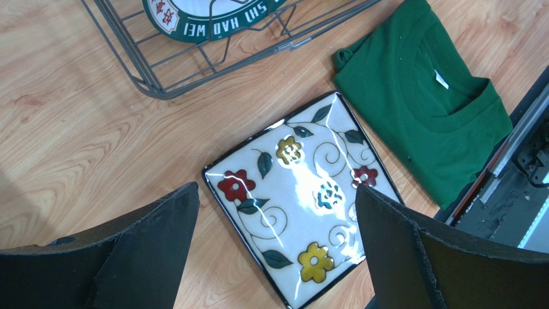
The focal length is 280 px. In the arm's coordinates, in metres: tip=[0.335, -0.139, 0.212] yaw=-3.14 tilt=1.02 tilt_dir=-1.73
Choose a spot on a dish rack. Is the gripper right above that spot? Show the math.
Dish rack: at (193, 63)
Spot straight below the gripper: (237, 191)
Gap right in the image ≈ -0.057 m
Gap up in the image ≈ 0.155 m
Image right, in the arm's axes = (cos(yaw), sin(yaw)) = (cos(-3.14), sin(-3.14)) = (-1.000, -0.002)
Image up, in the arm's axes = (-sin(yaw), cos(yaw)) = (0.002, -1.000)
Move = gap right * image right + gap up * image up = -0.057 * (-1.000, -0.002) + 0.155 * (0.002, -1.000) = (0.057, -0.155) m
New position = tip + move = (0.335, -0.139) + (0.057, -0.155) = (0.392, -0.294) m
Length of the move = sqrt(0.057^2 + (-0.155)^2) = 0.165 m
Lined up (within 0.02 m)? 0.165 >= 0.02, so no
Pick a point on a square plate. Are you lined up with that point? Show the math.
Square plate: at (283, 181)
Spot straight below the gripper: (237, 191)
Gap right in the image ≈ 0.058 m
Gap up in the image ≈ 0.013 m
Image right, in the arm's axes = (cos(yaw), sin(yaw)) = (cos(-3.14), sin(-3.14)) = (-1.000, -0.002)
Image up, in the arm's axes = (-sin(yaw), cos(yaw)) = (0.002, -1.000)
Move = gap right * image right + gap up * image up = 0.058 * (-1.000, -0.002) + 0.013 * (0.002, -1.000) = (-0.058, -0.013) m
New position = tip + move = (0.335, -0.139) + (-0.058, -0.013) = (0.277, -0.152) m
Length of the move = sqrt((-0.058)^2 + (-0.013)^2) = 0.059 m
Lined up (within 0.02 m)? 0.059 >= 0.02, so no
